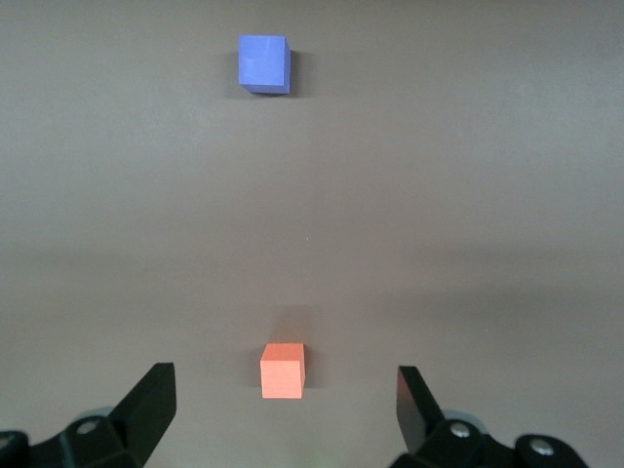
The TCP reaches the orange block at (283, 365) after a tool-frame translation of 33 millimeters to the left, 181 millimeters down and 386 millimeters forward.
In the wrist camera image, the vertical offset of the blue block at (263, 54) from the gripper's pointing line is 254 millimeters up.
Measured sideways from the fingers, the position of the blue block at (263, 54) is 51 millimeters to the left.
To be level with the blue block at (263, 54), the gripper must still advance 351 millimeters.
